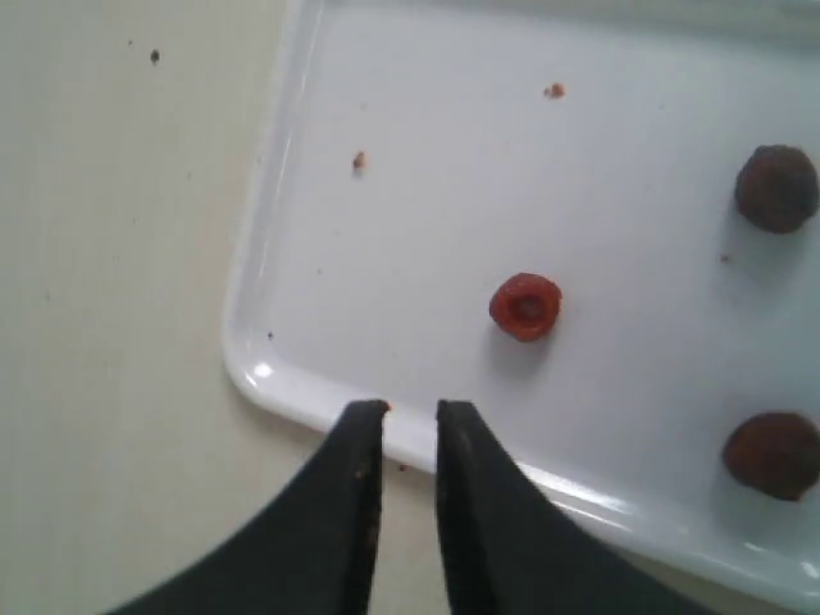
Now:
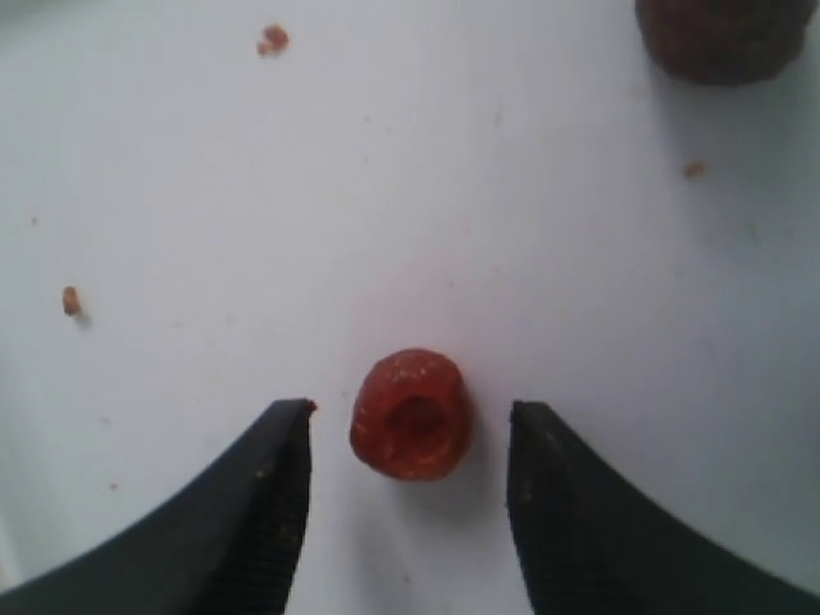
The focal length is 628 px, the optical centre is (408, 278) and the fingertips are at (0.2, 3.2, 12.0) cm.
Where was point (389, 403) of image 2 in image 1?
[518, 292]
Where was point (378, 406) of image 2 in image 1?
[511, 292]
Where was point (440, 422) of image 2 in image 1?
[538, 316]
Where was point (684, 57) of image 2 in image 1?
[748, 204]
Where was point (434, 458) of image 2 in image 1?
[528, 331]
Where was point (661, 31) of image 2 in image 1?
[744, 188]
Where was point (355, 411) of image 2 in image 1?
[496, 288]
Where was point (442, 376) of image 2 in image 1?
[553, 293]
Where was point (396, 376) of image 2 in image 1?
[529, 281]
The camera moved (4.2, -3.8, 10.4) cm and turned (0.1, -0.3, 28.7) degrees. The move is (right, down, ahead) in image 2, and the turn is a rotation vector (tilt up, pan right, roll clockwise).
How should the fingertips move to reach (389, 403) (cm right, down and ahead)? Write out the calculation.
Match in image 1: (518, 292)
Lens distortion: small
With the camera's turn undone = (518, 292) rotated by (-0.1, 0.3, -28.7) degrees = (515, 238)
Parallax in y = 238 - 403 = -165 px
Pixels from centre = 238 - 278 = -40 px
Depth = (focal length * move down - pixels from centre * move ahead) / parallax = (628 * (-3.8) - (-40) * 10.4) / (-165) = (-2386.4 - (-416)) / (-165) = -1970.4 / (-165) = 11.9 cm
Right of the camera = (x - centre x) * depth / focal length = (389 - 408) * 11.9 / 628 = -0.4 cm
Down from the camera = (y - centre y) * depth / focal length = (403 - 278) * 11.9 / 628 = 2.4 cm
From the fingertips = (right, down, depth) - fingertips = (-0.4, 2.4, 11.9) - (0.2, 3.2, 12.0) = (-0.6, -0.8, -0.1) cm
Would the fingertips close on that exact spot? yes
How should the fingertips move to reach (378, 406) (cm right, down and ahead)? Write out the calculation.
Match in image 1: (511, 292)
Lens distortion: small
With the camera's turn undone = (511, 292) rotated by (-0.1, 0.3, -28.7) degrees = (509, 241)
Parallax in y = 241 - 406 = -165 px
Pixels from centre = 241 - 278 = -37 px
Depth = (focal length * move down - pixels from centre * move ahead) / parallax = (628 * (-3.8) - (-37) * 10.4) / (-165) = (-2386.4 - (-384.8)) / (-165) = -2001.6 / (-165) = 12.1 cm
Right of the camera = (x - centre x) * depth / focal length = (378 - 408) * 12.1 / 628 = -0.6 cm
Down from the camera = (y - centre y) * depth / focal length = (406 - 278) * 12.1 / 628 = 2.5 cm
From the fingertips = (right, down, depth) - fingertips = (-0.6, 2.5, 12.1) - (0.2, 3.2, 12.0) = (-0.8, -0.7, 0.1) cm
Would the fingertips close on that exact spot? yes
